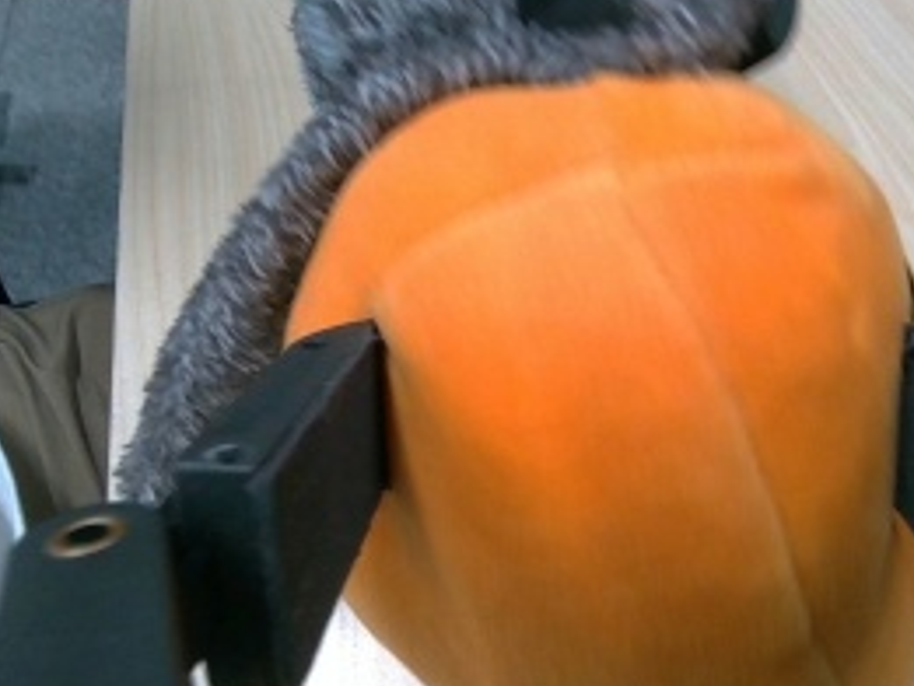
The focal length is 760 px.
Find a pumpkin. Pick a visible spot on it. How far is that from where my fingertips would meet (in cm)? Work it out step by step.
Where the fingertips would meet: at (620, 355), depth ≈ 11.2 cm
Pumpkin: at (607, 243), depth ≈ 9.7 cm
Ahead = object depth - fingertip depth = 9.7 - 11.2 = -1.5 cm
Right of the fingertips ≈ -0.3 cm
Down from the fingertips ≈ -1.5 cm
Distance = sqrt(ahead^2 + right^2 + down^2) = sqrt((-1.5)^2 + (-0.3)^2 + (-1.5)^2) = 2.1 cm
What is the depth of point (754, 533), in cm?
7.9
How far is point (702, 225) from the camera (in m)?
0.09
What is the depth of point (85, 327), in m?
0.33
